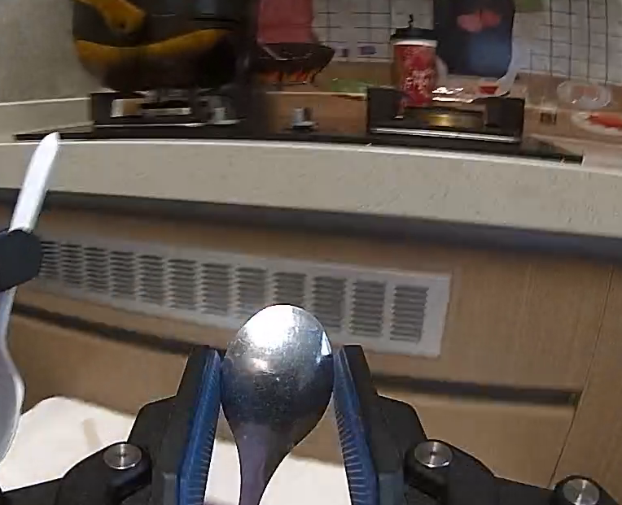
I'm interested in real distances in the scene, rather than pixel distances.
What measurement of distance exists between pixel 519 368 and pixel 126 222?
0.416 m

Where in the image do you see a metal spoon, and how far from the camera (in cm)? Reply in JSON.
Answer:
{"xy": [276, 378], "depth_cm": 12.9}

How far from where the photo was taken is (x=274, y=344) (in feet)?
0.443

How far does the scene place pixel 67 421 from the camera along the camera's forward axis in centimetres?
53.2

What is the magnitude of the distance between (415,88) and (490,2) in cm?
24.3

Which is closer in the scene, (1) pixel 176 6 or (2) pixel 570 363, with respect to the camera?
(2) pixel 570 363

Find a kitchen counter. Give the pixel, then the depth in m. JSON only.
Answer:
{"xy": [361, 181], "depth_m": 0.399}

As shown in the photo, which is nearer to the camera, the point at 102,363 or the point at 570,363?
the point at 570,363

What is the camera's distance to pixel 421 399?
1.555 ft

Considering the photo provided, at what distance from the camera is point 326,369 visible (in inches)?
5.18

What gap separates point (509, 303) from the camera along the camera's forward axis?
42.2 cm

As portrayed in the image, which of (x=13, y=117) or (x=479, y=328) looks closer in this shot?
(x=479, y=328)

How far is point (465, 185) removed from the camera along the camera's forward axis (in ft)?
1.243

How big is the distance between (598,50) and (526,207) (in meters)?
0.677

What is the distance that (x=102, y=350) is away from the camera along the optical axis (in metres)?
0.556

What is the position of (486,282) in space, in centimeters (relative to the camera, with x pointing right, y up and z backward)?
(15.4, -2.7, -42.3)

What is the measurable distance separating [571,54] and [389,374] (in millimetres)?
738

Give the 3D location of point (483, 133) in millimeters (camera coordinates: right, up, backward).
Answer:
(213, 143, -579)

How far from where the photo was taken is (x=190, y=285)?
19.51 inches
